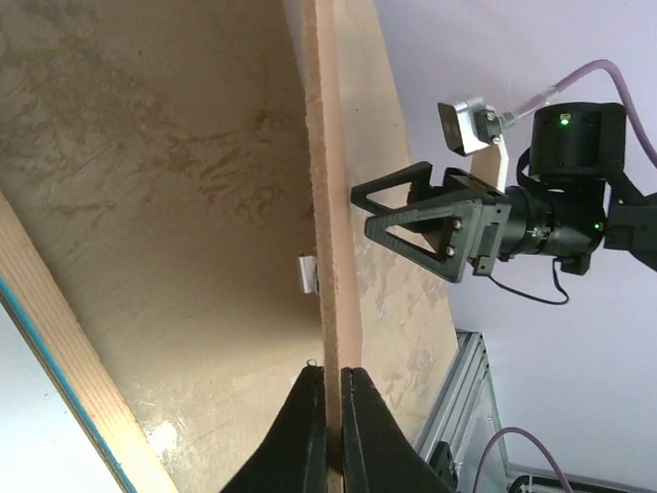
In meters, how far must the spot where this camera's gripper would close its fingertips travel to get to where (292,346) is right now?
0.21

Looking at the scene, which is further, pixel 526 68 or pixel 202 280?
pixel 526 68

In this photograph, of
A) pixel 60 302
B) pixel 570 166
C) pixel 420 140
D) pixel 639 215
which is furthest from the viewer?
pixel 420 140

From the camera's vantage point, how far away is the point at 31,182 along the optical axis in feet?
0.56

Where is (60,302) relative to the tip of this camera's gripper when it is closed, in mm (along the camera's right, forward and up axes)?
(-120, 80, 10)

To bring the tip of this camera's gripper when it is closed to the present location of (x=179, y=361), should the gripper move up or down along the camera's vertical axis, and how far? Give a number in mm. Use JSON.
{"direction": "down", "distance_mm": 29}

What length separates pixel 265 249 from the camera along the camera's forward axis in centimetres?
28.1

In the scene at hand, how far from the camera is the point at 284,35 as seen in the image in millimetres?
322

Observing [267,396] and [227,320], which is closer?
[227,320]

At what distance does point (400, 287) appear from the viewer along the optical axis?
0.45 m

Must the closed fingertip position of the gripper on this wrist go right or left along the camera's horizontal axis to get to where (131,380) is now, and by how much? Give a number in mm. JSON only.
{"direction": "left", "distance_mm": 100}

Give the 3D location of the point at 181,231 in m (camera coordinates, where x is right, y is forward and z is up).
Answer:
(-0.085, 0.229, 0.009)

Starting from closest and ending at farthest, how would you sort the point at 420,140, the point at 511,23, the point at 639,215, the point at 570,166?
the point at 639,215 < the point at 570,166 < the point at 511,23 < the point at 420,140

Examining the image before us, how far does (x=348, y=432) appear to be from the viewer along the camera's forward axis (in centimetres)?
6.8

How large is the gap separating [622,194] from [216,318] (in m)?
0.31

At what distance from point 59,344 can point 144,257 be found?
56mm

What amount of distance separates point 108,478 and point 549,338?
2.033ft

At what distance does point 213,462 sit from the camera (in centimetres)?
23.2

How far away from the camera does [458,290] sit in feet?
2.15

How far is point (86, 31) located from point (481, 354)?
0.67m

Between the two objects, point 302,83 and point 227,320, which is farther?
point 302,83

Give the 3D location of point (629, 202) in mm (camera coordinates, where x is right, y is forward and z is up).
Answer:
(226, 299, 34)

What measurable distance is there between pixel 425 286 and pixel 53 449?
0.42 meters

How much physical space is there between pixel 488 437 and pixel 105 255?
680 mm

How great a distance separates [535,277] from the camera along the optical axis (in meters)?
0.59

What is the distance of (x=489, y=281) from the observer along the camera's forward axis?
623 millimetres

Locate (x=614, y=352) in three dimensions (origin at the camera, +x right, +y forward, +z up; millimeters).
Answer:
(413, 577, -152)
